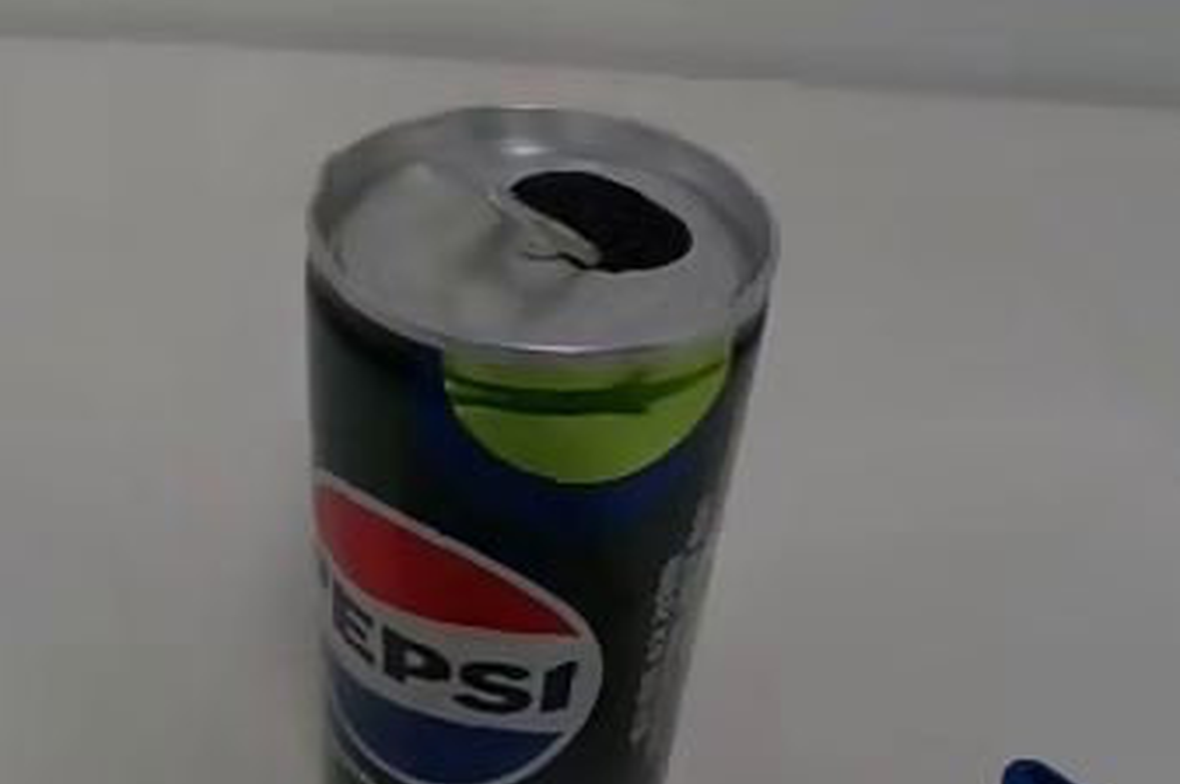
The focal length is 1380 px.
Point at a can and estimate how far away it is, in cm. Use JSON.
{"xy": [537, 516], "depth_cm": 14.5}
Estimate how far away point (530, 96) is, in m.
0.413
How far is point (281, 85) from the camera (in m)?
0.412
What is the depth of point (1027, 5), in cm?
40.8
